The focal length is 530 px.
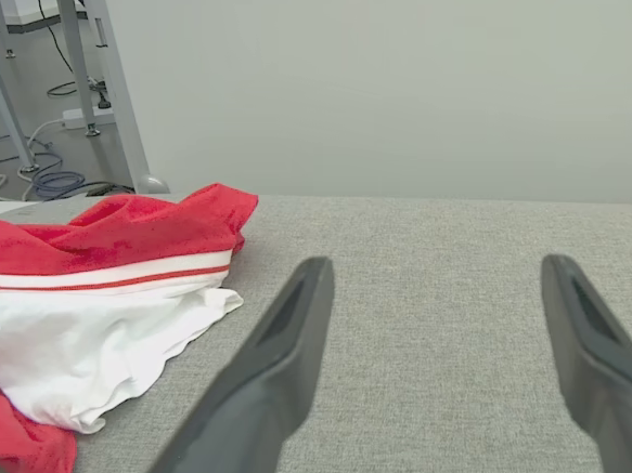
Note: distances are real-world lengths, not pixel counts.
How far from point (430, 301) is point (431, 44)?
393 millimetres

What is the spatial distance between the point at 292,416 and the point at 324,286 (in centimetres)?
2.5

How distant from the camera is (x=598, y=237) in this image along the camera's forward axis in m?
0.377

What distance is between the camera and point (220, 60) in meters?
0.684

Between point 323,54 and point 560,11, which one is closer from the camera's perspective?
point 560,11

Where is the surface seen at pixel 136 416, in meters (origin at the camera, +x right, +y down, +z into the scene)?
(-0.086, 0.088, 0.275)

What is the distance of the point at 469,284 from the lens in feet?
1.094

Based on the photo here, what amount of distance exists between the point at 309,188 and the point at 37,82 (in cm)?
183.8

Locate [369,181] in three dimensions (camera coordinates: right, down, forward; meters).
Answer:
(0.073, -0.076, 0.725)

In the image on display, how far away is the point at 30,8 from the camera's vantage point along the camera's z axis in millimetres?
2891

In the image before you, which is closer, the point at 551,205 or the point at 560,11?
the point at 551,205

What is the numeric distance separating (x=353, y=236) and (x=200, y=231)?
0.123 m

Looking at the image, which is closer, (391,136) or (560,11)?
(560,11)

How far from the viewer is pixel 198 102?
2.379ft

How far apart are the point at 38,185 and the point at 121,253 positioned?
1.225 metres

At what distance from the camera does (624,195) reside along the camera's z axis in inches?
25.12

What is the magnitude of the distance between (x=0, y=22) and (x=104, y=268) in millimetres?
2932

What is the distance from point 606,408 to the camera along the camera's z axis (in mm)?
69

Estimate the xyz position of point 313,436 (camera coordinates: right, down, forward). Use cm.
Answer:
(-0.1, 9.4, 25.2)

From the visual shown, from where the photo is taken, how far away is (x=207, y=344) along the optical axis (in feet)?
1.027

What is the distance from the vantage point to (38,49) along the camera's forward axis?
264.3 cm

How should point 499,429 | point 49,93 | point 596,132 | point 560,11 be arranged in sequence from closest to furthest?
point 499,429 → point 560,11 → point 596,132 → point 49,93

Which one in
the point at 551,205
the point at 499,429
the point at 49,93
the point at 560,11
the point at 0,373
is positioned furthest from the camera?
the point at 49,93
